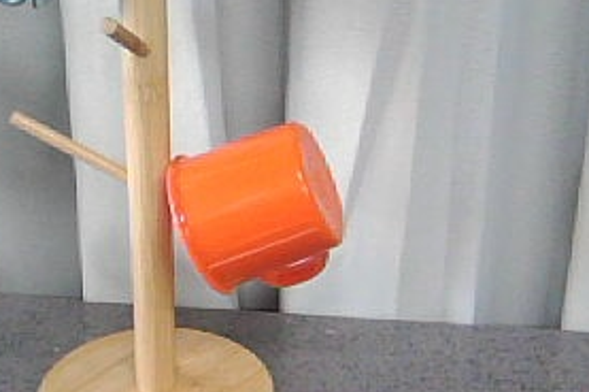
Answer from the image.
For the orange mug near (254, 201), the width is 8.3 centimeters.
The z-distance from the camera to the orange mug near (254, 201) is 49.8 centimeters.
